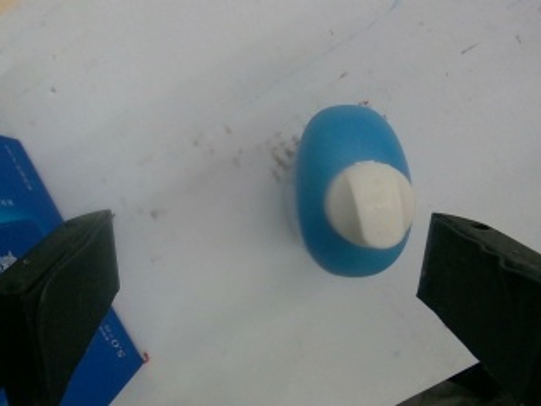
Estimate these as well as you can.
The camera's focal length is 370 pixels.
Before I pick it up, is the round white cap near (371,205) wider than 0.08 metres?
no
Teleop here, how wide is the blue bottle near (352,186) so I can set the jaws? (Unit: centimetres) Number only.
4.9
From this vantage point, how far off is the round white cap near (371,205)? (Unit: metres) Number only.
0.132
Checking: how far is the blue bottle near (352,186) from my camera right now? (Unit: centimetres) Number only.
13.6
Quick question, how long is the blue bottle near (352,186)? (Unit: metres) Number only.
0.082
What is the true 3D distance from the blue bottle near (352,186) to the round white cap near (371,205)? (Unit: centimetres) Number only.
1.0
